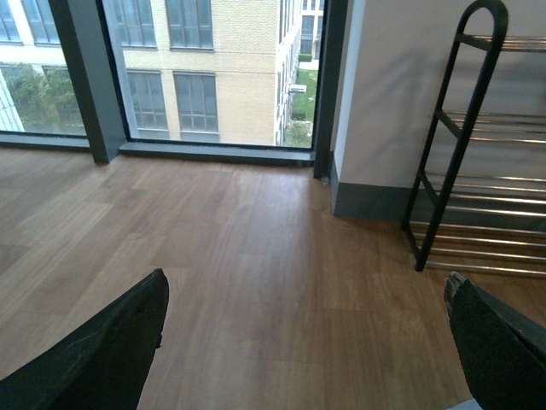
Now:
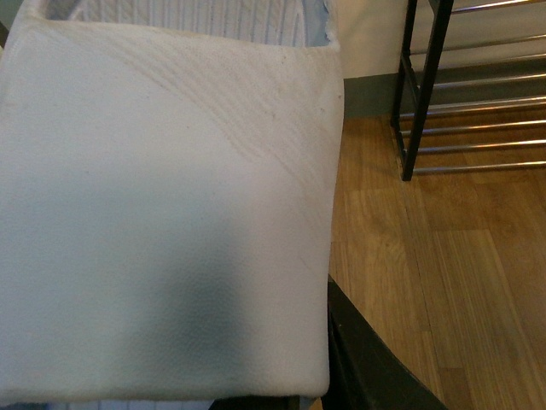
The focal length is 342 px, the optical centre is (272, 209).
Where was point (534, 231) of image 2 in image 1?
hidden
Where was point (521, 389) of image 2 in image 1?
out of view
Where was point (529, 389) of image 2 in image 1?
out of view
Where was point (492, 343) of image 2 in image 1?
out of view
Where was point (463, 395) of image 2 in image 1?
out of view
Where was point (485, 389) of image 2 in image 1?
out of view
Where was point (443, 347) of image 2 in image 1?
out of view
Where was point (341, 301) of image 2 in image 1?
on the gripper
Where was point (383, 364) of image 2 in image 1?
on the gripper
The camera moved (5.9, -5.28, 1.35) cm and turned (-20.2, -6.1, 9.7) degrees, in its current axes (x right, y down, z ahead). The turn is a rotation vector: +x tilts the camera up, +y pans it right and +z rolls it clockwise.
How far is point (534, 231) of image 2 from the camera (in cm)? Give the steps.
In image 1: hidden, so can't triangulate
Estimated depth ≈ 61.1 cm
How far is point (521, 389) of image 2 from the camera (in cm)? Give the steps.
In image 1: out of view, so can't triangulate
Estimated depth ≈ 48.0 cm
